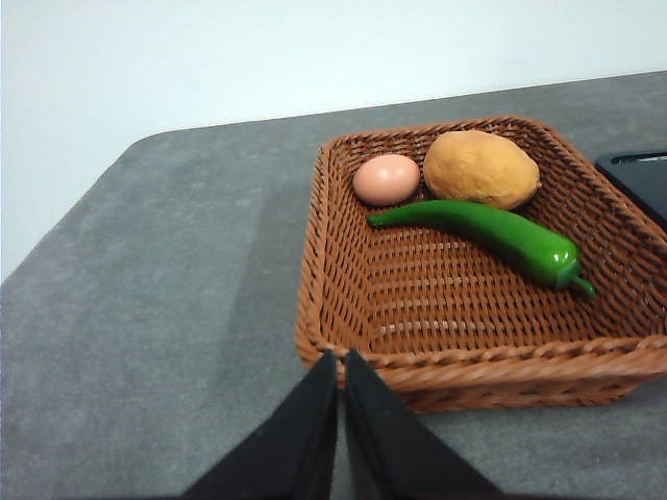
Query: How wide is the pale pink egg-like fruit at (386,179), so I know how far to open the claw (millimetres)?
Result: 57 millimetres or so.
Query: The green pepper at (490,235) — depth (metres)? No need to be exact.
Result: The camera is 0.32 metres from the green pepper at (490,235).
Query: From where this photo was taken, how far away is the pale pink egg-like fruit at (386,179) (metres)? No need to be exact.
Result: I'd say 0.40 metres.
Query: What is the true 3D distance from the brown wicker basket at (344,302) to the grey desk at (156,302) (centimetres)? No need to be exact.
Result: 16 centimetres or so.
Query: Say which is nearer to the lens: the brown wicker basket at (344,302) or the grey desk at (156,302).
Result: The brown wicker basket is nearer the lens.
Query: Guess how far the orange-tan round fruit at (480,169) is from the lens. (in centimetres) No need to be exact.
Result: Somewhere near 36 centimetres.
